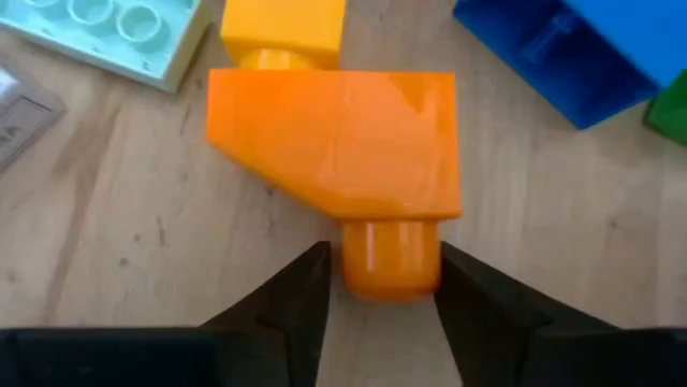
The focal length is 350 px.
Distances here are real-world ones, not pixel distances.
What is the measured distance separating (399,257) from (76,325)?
0.100 m

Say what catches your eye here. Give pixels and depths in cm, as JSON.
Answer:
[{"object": "orange block", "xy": [344, 133], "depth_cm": 8.5}, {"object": "yellow block", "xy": [284, 27], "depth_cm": 9.0}]

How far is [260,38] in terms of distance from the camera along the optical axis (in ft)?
0.291

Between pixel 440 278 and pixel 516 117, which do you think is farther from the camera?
pixel 516 117

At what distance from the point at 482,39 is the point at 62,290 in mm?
163

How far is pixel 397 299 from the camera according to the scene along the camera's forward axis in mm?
92

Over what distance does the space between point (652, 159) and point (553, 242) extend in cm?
4.9

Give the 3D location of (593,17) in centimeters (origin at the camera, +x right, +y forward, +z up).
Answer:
(6.8, 9.5, 4.9)

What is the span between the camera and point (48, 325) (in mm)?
105

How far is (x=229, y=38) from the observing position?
0.090 metres

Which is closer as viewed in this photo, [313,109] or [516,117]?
[313,109]

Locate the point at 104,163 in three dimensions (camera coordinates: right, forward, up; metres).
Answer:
(-0.078, 0.112, 0.010)

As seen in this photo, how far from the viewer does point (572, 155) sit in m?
0.122

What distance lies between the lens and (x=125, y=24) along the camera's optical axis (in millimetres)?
109

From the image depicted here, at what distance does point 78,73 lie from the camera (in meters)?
0.116

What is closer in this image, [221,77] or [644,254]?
[221,77]

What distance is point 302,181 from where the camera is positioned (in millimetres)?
85

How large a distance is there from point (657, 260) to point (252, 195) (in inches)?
5.46
